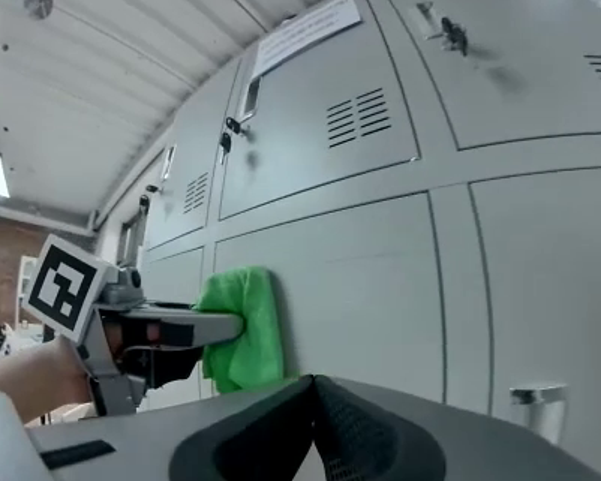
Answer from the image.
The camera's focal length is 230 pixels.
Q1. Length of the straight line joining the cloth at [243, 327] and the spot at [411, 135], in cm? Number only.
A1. 23.6

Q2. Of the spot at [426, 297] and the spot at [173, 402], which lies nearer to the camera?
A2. spot at [426, 297]

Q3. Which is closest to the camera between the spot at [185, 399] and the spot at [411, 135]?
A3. spot at [411, 135]

